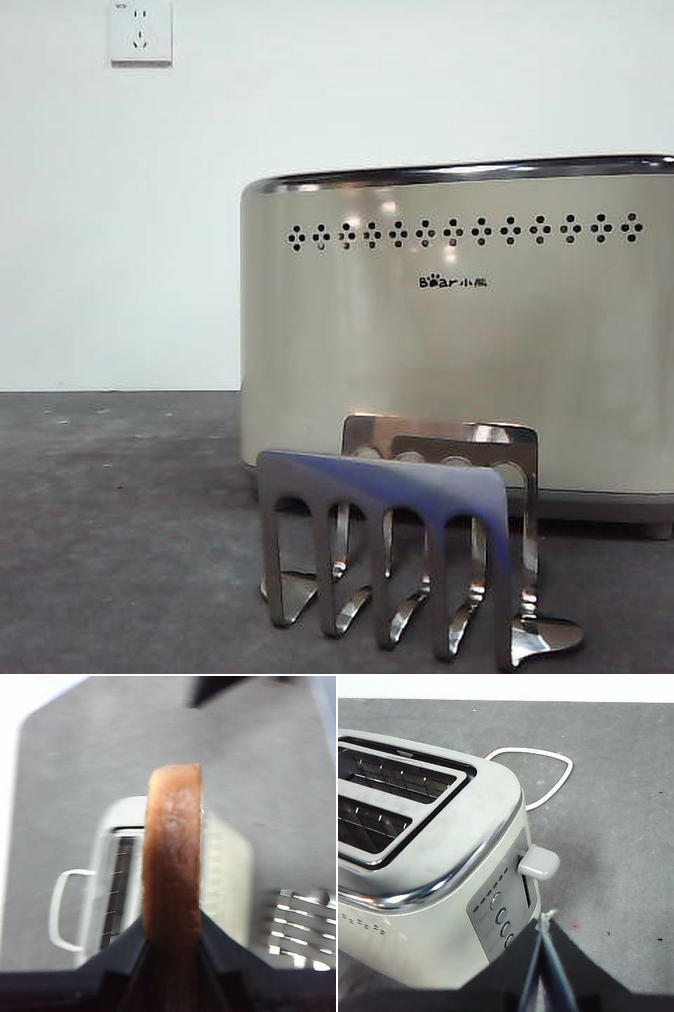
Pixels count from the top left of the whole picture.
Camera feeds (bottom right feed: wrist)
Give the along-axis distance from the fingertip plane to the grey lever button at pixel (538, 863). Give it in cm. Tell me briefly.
Something like 14.0cm.
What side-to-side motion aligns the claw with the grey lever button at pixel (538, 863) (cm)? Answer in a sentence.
It comes to 0.7cm to the left.
